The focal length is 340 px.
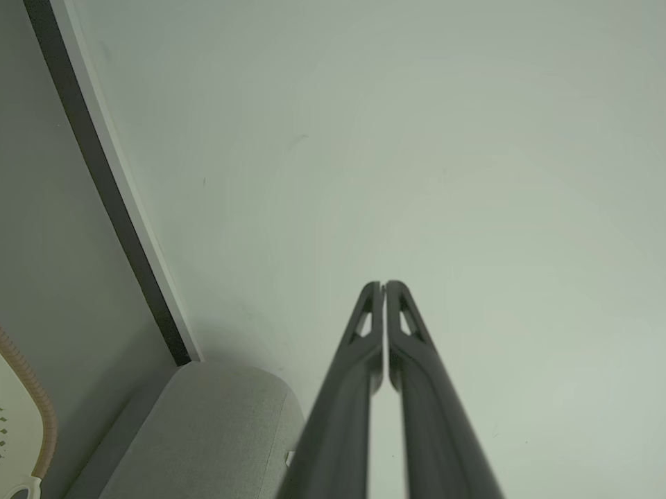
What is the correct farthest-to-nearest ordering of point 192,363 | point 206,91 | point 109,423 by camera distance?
point 192,363, point 109,423, point 206,91

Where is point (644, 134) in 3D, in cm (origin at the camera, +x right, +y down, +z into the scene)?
(50.1, -18.9, 48.7)

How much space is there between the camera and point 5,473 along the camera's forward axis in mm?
368

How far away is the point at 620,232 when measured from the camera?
56.9 cm

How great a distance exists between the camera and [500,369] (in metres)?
0.774

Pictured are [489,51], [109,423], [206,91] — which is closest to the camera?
[489,51]

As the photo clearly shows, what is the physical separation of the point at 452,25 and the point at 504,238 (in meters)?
0.363

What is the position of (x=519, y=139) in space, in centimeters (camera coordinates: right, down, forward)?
(30.3, -18.0, 52.5)

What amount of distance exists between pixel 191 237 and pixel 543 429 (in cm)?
102.8

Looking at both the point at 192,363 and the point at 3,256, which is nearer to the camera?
the point at 3,256

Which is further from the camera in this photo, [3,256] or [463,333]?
[463,333]

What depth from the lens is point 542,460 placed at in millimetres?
937

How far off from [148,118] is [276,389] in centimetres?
53.7

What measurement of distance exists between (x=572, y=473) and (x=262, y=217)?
1224mm

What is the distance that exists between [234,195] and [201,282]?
0.725 ft

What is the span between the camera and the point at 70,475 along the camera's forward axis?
1.867 ft

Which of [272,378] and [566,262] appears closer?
[566,262]

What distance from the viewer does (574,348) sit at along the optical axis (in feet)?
2.330

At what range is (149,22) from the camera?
519 mm

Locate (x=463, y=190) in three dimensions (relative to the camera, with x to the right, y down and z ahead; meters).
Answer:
(0.228, -0.105, 0.578)

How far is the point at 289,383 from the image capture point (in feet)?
2.876

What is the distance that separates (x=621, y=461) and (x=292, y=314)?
1112 millimetres

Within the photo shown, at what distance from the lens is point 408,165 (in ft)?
1.870
